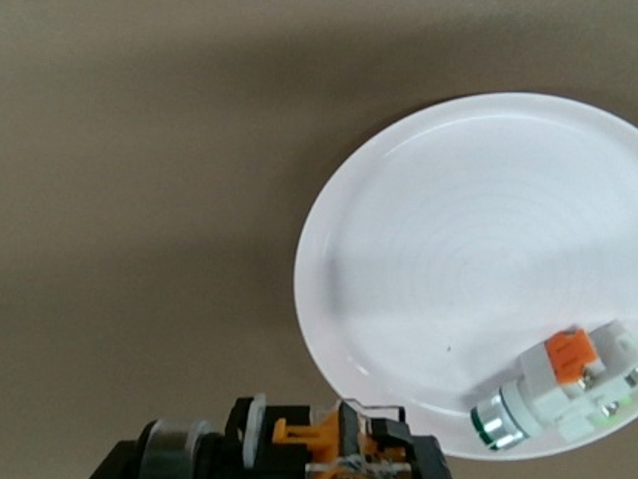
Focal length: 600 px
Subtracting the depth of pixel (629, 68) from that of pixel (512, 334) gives 49 mm.
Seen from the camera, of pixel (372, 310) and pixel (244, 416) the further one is pixel (372, 310).
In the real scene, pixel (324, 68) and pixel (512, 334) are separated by 157 mm, point to point.
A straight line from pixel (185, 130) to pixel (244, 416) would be 173 mm long.
